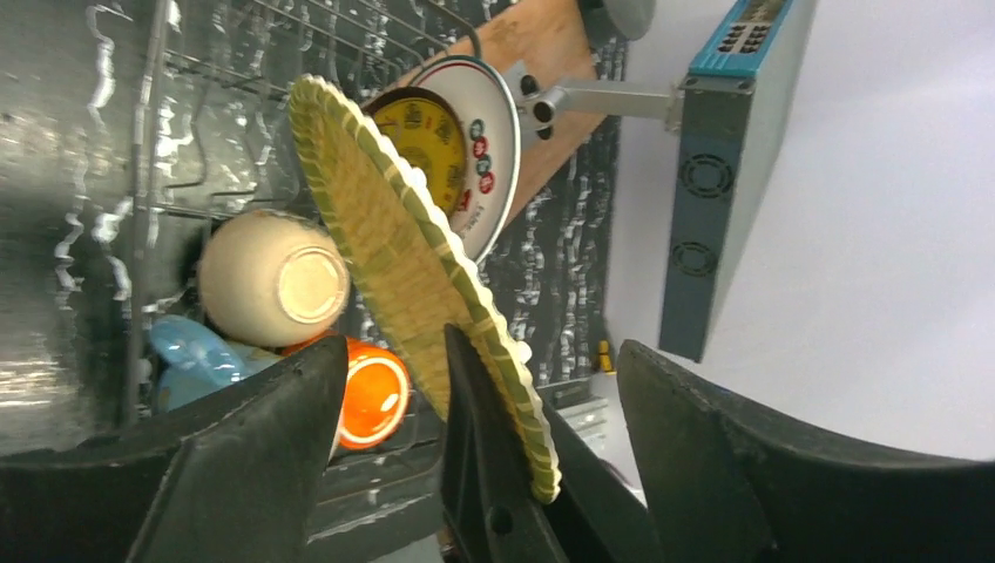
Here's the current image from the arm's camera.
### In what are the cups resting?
The cups are resting in a metal wire dish rack.

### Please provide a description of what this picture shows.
A dark gripper holds a yellow-green plate with a scalloped edge above a wire rack containing other plates and colourful cups.

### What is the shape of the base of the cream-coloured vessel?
Round

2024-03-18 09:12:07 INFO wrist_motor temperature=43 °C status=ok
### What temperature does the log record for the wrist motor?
The log records a wrist motor temperature of 43 °C.

### fingertips to the blue mug @ (193, 352), forward component along the gripper's pointing direction only in centimeters? Tell me briefly.
Approx. 8.0 centimeters.

### gripper has to go right for the white-and-tan bowl @ (276, 282)? (yes/no)
no

